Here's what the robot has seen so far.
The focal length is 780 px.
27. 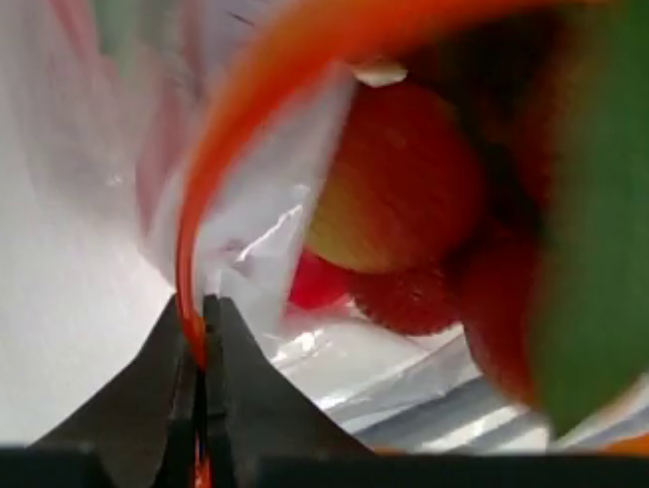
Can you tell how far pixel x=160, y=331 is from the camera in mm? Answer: 120
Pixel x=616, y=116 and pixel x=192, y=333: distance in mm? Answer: 79
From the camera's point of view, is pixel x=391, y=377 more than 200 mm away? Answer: Yes
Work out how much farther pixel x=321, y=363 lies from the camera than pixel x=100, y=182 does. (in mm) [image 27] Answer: 59
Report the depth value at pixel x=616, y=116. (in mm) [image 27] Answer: 136
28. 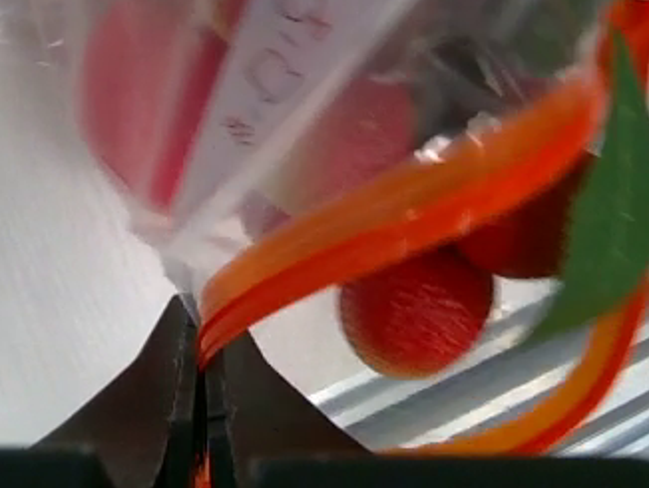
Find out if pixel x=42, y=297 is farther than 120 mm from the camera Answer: Yes
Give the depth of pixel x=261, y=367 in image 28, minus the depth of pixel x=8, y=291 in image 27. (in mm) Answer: -174
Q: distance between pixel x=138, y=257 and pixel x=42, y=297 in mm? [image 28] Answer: 40
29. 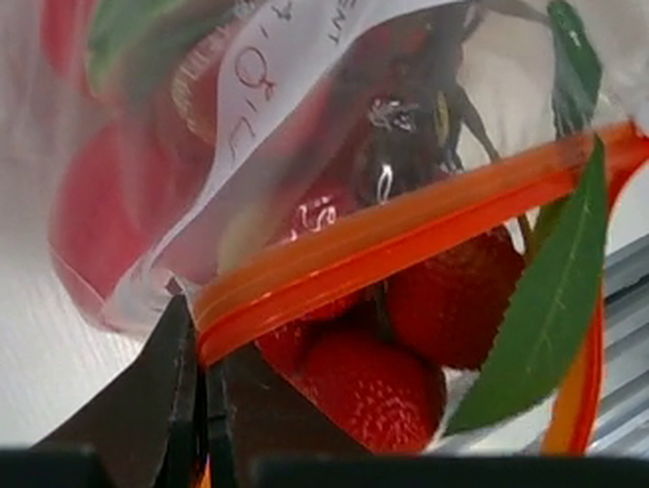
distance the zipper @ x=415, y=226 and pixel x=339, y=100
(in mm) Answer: 33
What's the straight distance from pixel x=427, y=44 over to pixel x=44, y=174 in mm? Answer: 203
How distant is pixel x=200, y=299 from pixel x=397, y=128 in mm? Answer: 59
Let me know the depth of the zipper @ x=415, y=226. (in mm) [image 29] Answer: 143
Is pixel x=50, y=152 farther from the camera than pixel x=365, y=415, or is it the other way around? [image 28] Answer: pixel x=365, y=415
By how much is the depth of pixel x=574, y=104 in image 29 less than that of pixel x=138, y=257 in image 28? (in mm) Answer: 121
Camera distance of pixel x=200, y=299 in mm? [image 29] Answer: 126
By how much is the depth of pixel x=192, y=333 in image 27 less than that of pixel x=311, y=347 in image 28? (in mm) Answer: 225
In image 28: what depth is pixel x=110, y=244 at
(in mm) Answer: 296
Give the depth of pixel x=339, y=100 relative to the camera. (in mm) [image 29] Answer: 159
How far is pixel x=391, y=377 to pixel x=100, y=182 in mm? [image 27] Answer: 161
